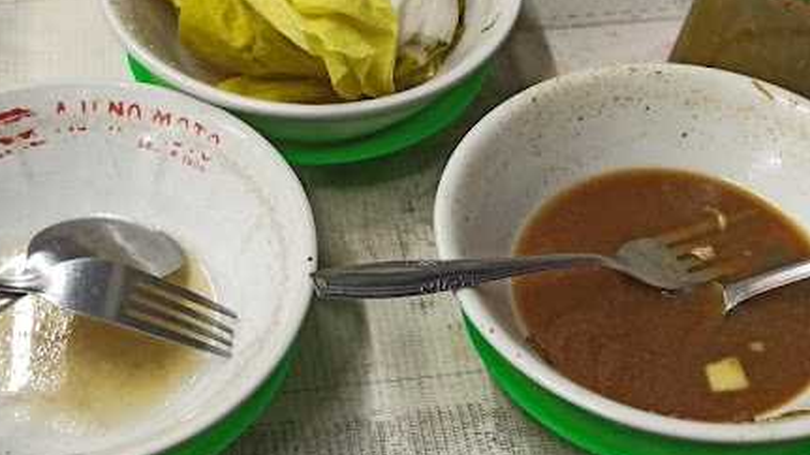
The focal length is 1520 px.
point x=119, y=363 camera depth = 22.2 in
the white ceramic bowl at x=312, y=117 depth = 23.3 in
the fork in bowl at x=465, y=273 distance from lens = 20.6 in
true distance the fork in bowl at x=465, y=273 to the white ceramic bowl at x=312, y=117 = 4.2 in
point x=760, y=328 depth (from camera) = 21.9 in
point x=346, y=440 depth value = 21.8 in
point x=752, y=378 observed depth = 21.3 in
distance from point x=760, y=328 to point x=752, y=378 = 0.9 in
